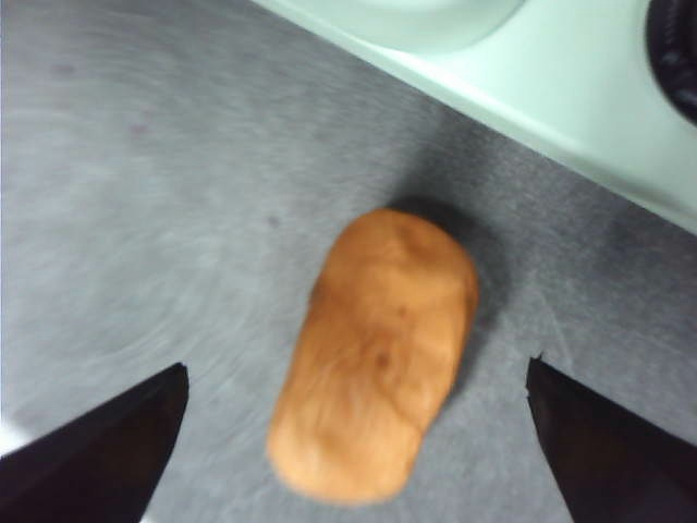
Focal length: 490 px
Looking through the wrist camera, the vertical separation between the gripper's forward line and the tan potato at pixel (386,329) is 0.2 inches up.
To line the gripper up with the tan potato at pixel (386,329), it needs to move 0.3 inches to the right.
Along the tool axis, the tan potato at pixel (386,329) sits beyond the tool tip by 0.6 inches.
